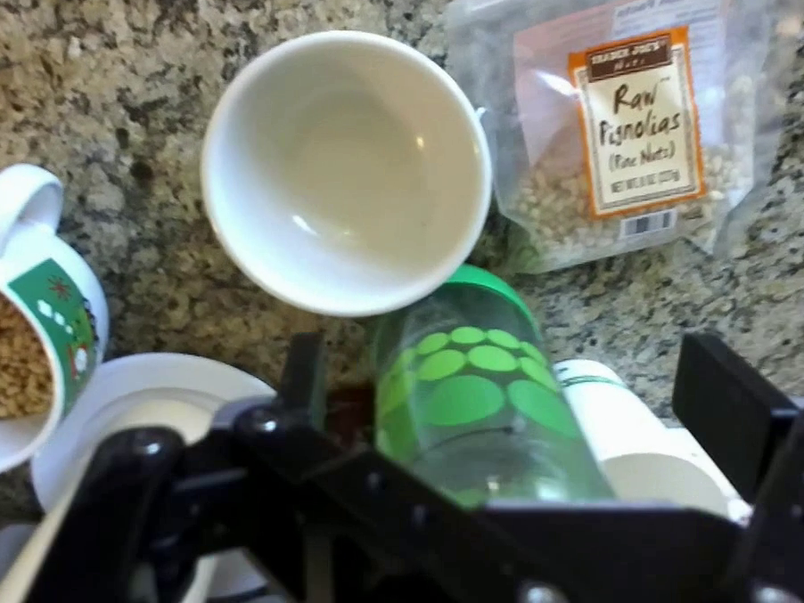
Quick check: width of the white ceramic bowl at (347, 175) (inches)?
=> 5.2in wide.
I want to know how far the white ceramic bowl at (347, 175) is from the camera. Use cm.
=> Looks like 34.9cm.
